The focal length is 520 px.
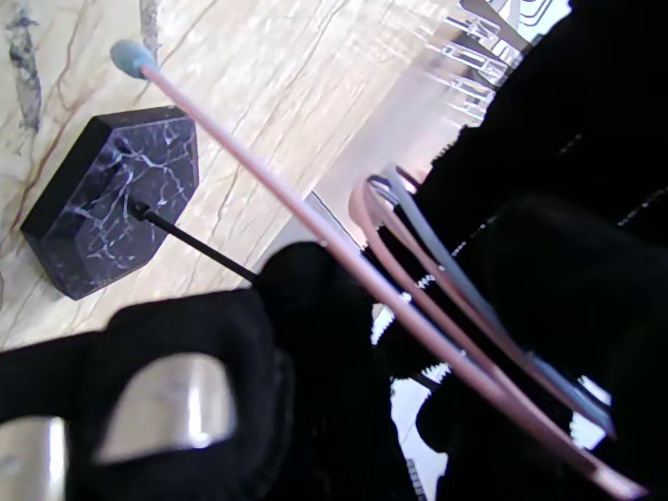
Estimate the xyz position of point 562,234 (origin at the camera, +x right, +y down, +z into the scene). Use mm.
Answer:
(35, -2, 78)

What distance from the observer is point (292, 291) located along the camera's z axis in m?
0.089

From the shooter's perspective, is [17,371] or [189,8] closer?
[17,371]

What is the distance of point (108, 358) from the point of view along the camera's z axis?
0.063 meters

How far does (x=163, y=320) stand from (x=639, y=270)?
62mm

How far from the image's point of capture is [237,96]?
0.958 feet

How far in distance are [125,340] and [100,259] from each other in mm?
185

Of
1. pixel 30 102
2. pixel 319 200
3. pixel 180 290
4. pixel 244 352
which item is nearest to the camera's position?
pixel 244 352

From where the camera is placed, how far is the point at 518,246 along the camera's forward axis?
8.2 cm

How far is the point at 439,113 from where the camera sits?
0.705m

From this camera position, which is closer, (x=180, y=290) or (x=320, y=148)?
(x=180, y=290)

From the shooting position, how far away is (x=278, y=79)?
32.4 centimetres

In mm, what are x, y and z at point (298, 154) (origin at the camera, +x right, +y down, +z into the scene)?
(-30, -82, 445)

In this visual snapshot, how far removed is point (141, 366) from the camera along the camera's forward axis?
6.1 cm

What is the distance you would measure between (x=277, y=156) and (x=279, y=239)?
0.455ft

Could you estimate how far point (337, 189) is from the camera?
59.1 cm

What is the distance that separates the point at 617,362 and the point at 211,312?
52 mm

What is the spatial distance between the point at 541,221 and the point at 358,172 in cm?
54.0

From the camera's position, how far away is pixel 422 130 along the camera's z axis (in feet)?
2.229

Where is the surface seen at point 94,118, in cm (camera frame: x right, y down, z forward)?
(-9.1, -5.0, 19.9)

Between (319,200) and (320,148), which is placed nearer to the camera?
(320,148)

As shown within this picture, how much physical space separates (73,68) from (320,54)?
217mm

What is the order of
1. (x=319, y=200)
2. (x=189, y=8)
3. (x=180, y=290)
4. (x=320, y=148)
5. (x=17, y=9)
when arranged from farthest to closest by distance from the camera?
(x=319, y=200) → (x=320, y=148) → (x=180, y=290) → (x=189, y=8) → (x=17, y=9)
